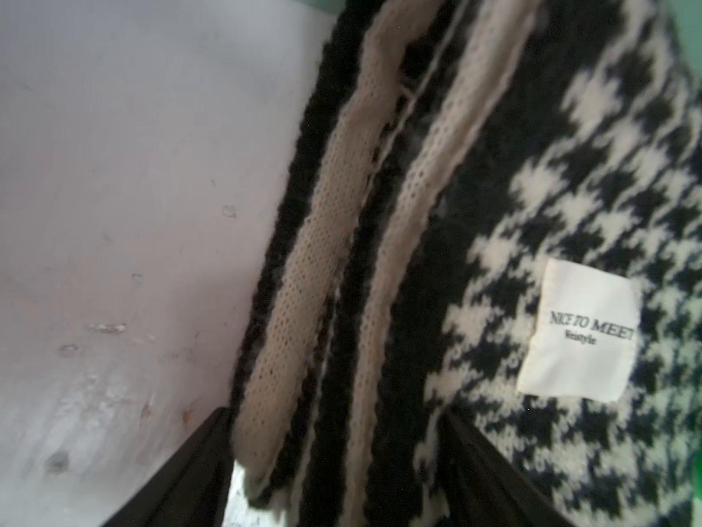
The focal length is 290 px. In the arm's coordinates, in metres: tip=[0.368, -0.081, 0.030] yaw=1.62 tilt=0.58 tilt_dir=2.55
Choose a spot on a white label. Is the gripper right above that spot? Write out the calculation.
White label: at (578, 328)
Going straight down, the gripper lands at: (334, 425)
Offset right in the image ≈ 0.073 m
Offset up in the image ≈ 0.028 m
Image right, in the arm's axes = (cos(yaw), sin(yaw)) = (cos(1.62), sin(1.62)) = (-0.049, 0.999)
Image up, in the arm's axes = (-sin(yaw), cos(yaw)) = (-0.999, -0.049)
Move = offset right * image right + offset up * image up = 0.073 * (-0.049, 0.999) + 0.028 * (-0.999, -0.049) = (-0.032, 0.072) m
New position = tip + move = (0.368, -0.081) + (-0.032, 0.072) = (0.336, -0.009) m
Length of the move = sqrt((-0.032)^2 + 0.072^2) = 0.079 m
Lined up (within 0.02 m)? 0.079 >= 0.02, so no
